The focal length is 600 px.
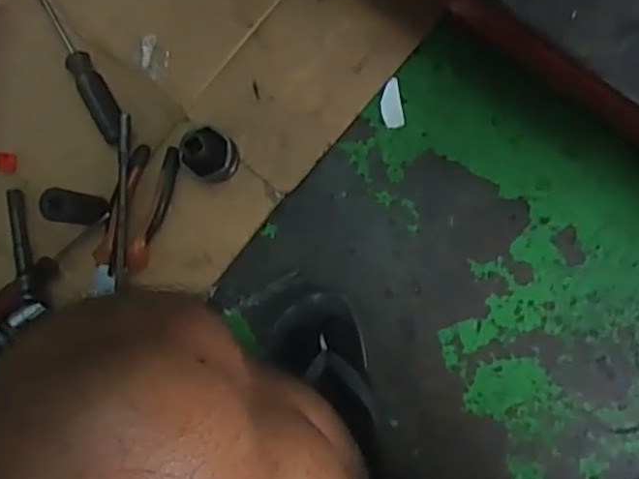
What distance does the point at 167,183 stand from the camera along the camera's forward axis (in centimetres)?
61.9

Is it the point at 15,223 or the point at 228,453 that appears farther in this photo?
the point at 15,223

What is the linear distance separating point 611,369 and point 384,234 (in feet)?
0.83

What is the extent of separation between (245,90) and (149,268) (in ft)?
0.69

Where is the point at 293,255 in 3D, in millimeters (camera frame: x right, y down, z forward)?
(-27, 17, 619)

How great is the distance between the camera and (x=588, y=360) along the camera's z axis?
23.43 inches

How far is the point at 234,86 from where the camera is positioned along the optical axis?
61.9 centimetres

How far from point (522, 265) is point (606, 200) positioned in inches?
3.99

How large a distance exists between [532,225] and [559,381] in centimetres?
15.5

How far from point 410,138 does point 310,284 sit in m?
0.18

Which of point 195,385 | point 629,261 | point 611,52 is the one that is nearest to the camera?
point 195,385

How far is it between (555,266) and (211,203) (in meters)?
0.35

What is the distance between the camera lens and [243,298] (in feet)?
2.04

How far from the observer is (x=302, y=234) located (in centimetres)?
62.1

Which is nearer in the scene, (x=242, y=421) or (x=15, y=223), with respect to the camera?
(x=242, y=421)

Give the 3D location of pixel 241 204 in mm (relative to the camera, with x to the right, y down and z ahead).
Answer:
(-80, -36, 617)

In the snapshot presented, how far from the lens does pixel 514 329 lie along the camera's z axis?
0.60m

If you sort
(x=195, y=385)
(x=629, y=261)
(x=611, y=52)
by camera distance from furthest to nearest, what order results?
(x=629, y=261)
(x=611, y=52)
(x=195, y=385)

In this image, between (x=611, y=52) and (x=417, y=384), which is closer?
(x=611, y=52)

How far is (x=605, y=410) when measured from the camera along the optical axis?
23.28 inches

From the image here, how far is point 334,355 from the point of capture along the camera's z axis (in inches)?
22.72

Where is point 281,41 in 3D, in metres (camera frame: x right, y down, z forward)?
(-0.040, -0.203, 0.620)

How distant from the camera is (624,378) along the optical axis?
591 millimetres
